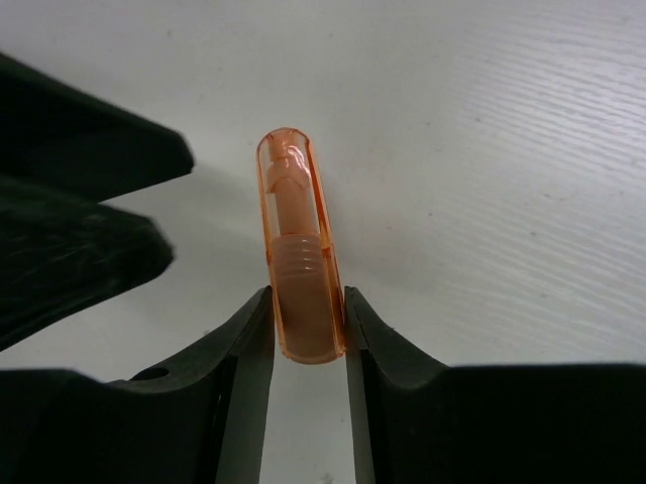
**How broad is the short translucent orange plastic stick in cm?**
2.3 centimetres or so.

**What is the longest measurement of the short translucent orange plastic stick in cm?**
About 8.3 centimetres, I think.

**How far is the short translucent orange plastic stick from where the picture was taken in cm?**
Around 13.8 centimetres.

